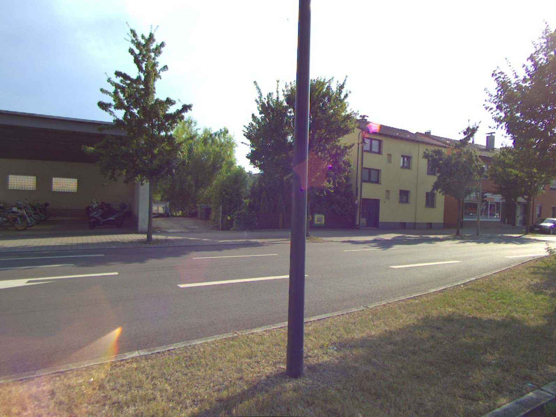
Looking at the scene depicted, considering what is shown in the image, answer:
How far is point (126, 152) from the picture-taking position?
13.7 meters

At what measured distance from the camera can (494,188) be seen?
1204 inches

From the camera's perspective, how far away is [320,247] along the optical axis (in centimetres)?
1318

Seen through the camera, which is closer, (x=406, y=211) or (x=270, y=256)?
(x=270, y=256)

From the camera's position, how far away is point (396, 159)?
27.8 metres

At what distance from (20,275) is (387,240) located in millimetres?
14816

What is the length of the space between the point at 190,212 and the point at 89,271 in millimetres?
21010

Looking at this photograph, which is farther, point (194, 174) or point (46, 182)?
point (46, 182)

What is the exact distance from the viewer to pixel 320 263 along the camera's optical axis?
9.43 meters

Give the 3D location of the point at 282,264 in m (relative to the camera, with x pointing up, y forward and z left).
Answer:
(-1.45, 9.17, -0.12)

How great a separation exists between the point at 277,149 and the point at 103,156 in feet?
25.3

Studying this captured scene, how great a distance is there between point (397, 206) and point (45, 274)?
1008 inches

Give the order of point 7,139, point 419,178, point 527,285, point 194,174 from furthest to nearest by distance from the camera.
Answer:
1. point 419,178
2. point 194,174
3. point 7,139
4. point 527,285

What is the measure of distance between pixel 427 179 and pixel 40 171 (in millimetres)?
34691

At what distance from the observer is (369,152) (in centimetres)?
2607

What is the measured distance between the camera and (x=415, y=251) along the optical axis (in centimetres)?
1281

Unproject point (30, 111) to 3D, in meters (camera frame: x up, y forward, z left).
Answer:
(4.05, 14.58, 10.70)

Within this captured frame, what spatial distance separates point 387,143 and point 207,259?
845 inches

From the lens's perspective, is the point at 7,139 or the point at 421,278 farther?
the point at 7,139

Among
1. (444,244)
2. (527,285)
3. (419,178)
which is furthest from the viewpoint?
(419,178)

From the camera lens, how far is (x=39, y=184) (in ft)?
101

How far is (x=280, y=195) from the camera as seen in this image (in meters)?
28.5

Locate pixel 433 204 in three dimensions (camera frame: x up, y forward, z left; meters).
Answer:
(0.32, 30.66, -13.75)
